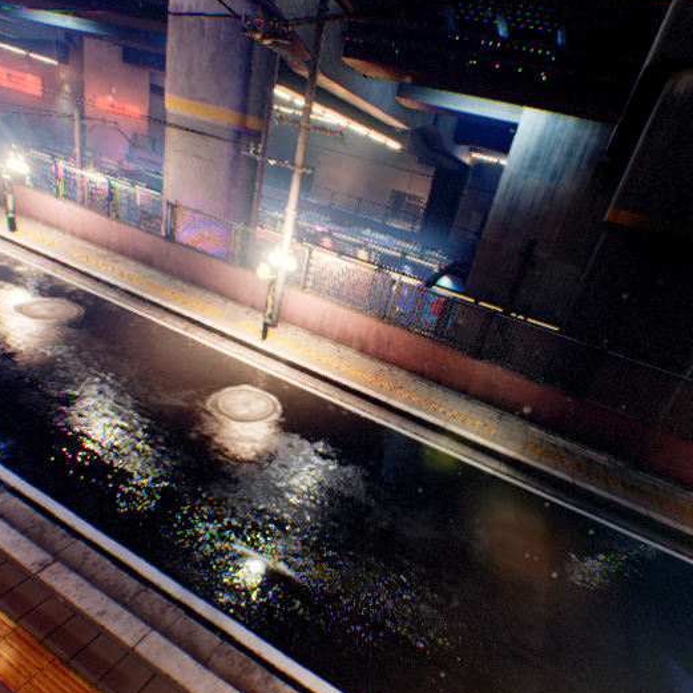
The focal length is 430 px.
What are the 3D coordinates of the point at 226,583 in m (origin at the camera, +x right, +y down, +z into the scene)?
(-1.40, 2.80, 4.97)

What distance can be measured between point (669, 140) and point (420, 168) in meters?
46.5

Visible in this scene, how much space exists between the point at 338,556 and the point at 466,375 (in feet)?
20.3

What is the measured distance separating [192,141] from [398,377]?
10.4m

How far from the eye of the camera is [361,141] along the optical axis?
5475cm

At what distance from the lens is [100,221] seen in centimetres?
1506

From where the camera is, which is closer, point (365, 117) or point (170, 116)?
point (170, 116)

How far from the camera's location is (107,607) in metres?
4.28

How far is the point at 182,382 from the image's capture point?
8.88m

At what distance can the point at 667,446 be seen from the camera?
8802mm

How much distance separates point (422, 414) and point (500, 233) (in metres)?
13.5

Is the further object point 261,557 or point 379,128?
point 379,128

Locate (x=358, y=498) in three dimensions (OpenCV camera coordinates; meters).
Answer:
(0.21, 2.46, 6.74)

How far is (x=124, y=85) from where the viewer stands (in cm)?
4210

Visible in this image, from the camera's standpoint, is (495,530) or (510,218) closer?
(495,530)

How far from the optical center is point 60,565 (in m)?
4.60

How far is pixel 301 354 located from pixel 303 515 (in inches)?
206

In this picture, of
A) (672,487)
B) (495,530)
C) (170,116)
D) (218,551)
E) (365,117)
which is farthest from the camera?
(365,117)

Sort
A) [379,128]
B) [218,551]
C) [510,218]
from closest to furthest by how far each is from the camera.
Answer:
1. [218,551]
2. [510,218]
3. [379,128]

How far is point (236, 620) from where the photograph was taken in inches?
181

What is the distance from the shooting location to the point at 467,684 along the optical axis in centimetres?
437

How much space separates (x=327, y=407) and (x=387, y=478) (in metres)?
2.34

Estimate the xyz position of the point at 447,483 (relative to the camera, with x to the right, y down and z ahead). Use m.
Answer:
(1.87, 2.52, 7.55)
